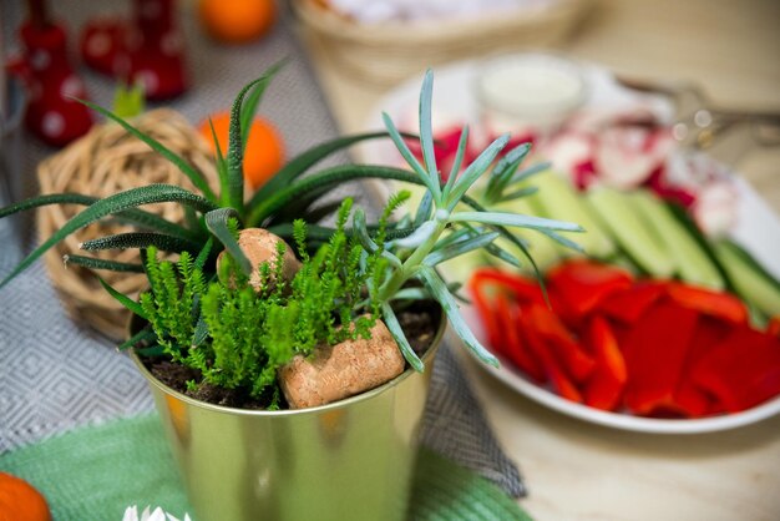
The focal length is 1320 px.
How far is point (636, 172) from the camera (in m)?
0.749
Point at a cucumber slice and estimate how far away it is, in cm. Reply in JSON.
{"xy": [677, 241], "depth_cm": 69.9}
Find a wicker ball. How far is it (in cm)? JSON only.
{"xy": [107, 178], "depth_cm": 60.3}
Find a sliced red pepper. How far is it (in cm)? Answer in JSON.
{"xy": [657, 355], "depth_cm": 60.2}
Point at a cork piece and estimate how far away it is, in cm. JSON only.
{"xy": [342, 369], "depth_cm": 47.0}
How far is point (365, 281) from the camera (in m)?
0.478
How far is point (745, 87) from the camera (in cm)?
88.8
